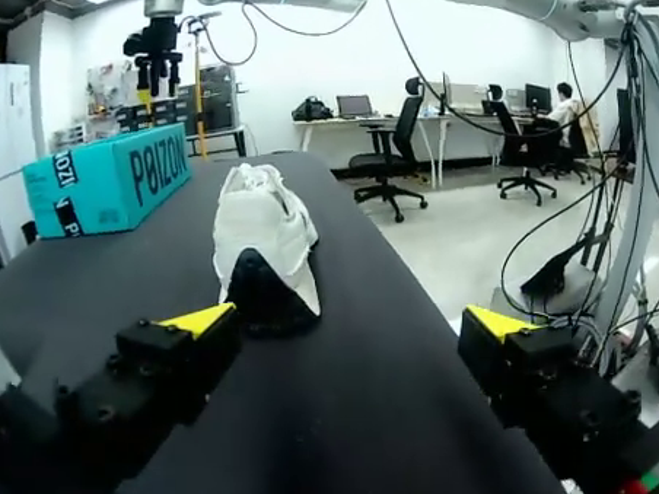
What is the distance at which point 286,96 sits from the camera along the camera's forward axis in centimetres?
298.3

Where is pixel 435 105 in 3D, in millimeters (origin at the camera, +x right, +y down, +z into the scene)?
(1185, -1560, 3032)

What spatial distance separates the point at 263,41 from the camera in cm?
265.8

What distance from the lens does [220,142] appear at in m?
3.15

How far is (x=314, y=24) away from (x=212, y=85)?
1283 mm

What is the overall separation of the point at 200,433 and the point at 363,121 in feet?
9.25

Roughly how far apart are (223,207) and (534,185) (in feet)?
10.16

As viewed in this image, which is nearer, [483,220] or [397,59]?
[483,220]

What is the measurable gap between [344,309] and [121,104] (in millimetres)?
3723

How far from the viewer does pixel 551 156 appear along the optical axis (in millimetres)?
2180

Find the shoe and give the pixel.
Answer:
(263,242)

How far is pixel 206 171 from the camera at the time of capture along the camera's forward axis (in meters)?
0.88

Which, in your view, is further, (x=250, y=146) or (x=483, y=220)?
(x=250, y=146)

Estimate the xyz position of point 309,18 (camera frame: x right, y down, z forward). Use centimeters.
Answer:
(-24.4, -239.9, 259.7)

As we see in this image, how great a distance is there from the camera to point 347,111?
2975 millimetres

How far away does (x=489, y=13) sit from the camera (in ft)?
8.89

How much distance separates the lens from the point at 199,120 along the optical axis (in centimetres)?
246.0

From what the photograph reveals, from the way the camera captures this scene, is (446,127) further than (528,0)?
Yes
